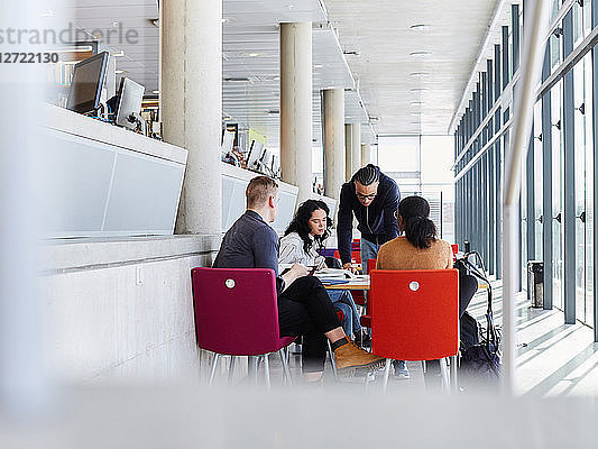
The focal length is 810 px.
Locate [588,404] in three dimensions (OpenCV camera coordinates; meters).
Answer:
(0.42, 0.26, 1.18)

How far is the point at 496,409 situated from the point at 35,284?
722 millimetres

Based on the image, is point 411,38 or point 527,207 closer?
point 527,207

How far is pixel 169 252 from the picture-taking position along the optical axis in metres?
3.84

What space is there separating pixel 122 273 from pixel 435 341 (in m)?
1.45

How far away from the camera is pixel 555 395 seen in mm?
1200

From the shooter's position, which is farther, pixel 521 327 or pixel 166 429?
pixel 521 327

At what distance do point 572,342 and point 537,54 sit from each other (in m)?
5.80

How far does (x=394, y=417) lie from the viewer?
1183 millimetres

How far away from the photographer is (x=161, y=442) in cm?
114

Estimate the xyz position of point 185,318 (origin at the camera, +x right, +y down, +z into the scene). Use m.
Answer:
(-0.56, 0.46, 4.04)

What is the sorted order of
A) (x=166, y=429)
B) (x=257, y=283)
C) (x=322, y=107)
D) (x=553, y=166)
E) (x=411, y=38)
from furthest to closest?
(x=322, y=107) > (x=411, y=38) > (x=553, y=166) > (x=257, y=283) > (x=166, y=429)

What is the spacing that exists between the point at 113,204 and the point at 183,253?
46 cm

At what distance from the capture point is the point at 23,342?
125 centimetres

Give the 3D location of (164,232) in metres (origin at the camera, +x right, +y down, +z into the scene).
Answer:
(-0.77, 0.05, 4.65)

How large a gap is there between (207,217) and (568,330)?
3.91 meters

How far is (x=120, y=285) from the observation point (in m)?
3.19

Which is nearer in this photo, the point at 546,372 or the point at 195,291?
the point at 195,291

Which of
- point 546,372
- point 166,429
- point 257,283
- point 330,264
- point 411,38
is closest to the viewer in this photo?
point 166,429

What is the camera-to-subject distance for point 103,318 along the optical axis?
3002mm

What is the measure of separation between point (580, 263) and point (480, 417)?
7.47m

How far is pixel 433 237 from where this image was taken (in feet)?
13.4

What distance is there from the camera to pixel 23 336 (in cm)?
124
